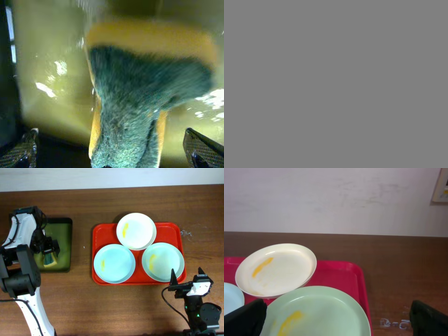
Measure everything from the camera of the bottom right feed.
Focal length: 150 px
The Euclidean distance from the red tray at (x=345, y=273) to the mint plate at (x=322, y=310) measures 5.3in.
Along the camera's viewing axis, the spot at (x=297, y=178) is 20.9in out.
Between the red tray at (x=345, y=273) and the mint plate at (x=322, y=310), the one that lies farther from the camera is the red tray.
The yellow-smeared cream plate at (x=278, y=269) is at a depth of 15.4in.
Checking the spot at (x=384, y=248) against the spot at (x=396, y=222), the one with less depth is the spot at (x=384, y=248).
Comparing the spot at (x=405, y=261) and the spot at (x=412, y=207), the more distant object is the spot at (x=412, y=207).
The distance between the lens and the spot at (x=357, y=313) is 10.7in.
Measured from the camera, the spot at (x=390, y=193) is 21.6in away.
